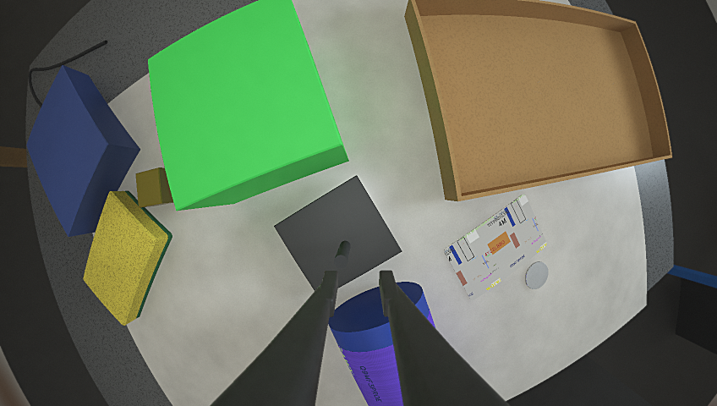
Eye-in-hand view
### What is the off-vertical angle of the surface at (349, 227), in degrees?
90

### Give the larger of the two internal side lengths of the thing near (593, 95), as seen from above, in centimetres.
28

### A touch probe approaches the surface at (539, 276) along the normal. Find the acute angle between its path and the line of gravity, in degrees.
0

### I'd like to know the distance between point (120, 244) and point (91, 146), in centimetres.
9

